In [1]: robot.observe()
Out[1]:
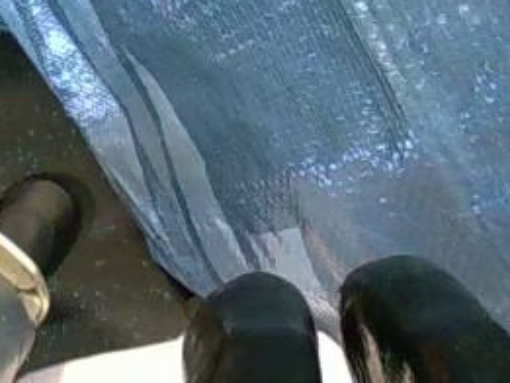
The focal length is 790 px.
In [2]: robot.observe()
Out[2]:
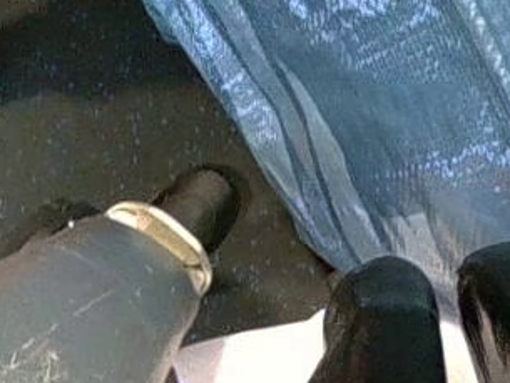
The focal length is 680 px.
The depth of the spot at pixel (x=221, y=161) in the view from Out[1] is 280 mm.
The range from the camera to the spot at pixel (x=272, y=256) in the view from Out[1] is 298 mm.
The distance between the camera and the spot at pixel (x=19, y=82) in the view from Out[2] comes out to 657 mm.
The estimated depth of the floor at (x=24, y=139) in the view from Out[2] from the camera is 661 mm.
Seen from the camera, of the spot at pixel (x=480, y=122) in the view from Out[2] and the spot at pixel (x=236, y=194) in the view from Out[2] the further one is the spot at pixel (x=236, y=194) in the view from Out[2].
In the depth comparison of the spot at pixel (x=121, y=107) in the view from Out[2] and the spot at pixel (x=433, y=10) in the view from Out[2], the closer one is the spot at pixel (x=433, y=10) in the view from Out[2].
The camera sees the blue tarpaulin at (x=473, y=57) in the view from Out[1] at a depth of 173 mm.
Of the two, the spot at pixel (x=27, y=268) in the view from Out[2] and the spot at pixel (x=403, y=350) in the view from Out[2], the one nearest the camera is the spot at pixel (x=403, y=350) in the view from Out[2].
